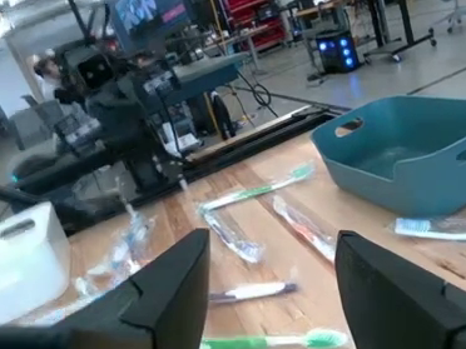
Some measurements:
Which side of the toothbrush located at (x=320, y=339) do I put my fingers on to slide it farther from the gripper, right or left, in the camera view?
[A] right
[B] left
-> [B]
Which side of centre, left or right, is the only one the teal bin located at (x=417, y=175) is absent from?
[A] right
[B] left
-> [B]
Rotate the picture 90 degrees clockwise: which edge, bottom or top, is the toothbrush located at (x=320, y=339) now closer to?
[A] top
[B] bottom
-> [B]
